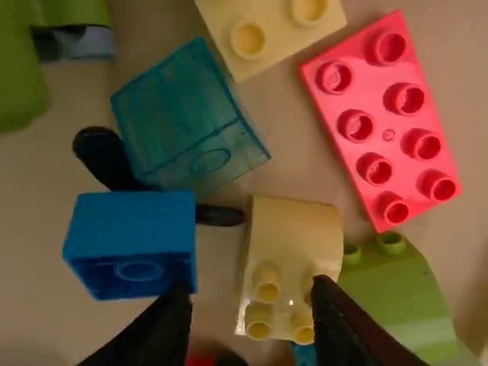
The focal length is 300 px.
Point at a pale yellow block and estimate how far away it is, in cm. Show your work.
Position in the image: (296, 237)
Edges: (280, 339), (300, 200)
Span in pixels = √((300 - 280)² + (339 - 200)²) = 140 px
Actual span ≈ 4.8 cm
Depth = focal length × actual span / span in pixels = 300 × 4.8 / 140 = 10.3 cm
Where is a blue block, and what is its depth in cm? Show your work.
Position in the image: (131, 242)
Edges: (62, 247), (194, 244)
Span in pixels = √((194 - 62)² + (247 - 244)²) = 132 px
Actual span ≈ 3.5 cm
Depth = focal length × actual span / span in pixels = 300 × 3.5 / 132 = 8.0 cm
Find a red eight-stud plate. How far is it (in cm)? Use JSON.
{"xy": [386, 122], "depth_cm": 9.1}
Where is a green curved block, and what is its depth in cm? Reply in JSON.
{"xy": [404, 293], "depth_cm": 9.9}
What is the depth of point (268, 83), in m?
0.10
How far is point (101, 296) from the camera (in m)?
0.09
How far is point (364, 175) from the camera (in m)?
0.10
